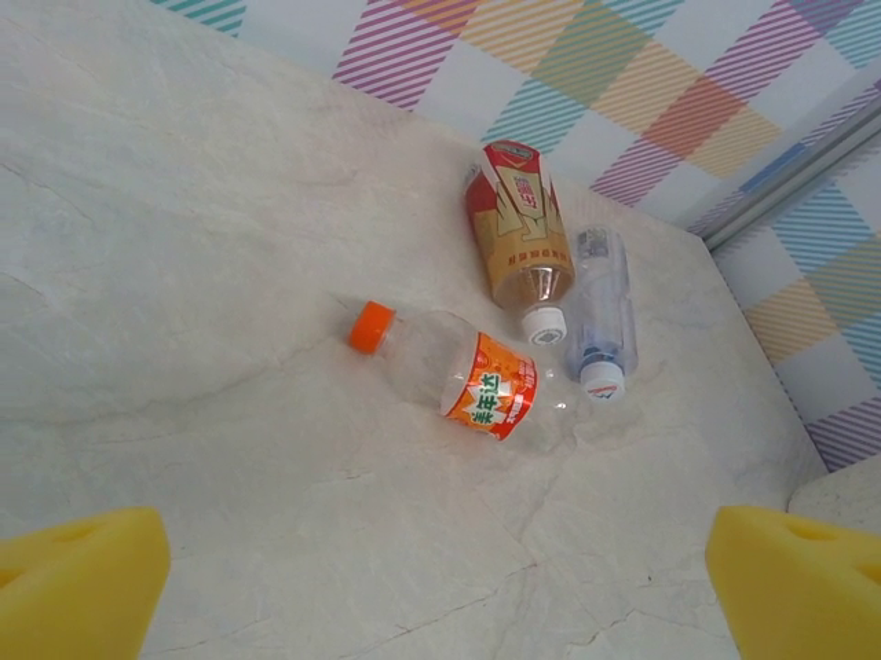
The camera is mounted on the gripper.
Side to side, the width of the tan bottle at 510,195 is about 2.6 inches.
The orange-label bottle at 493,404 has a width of 1.6 inches.
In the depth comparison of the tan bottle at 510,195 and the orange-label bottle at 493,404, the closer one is the orange-label bottle.
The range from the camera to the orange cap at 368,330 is 12.4 inches.
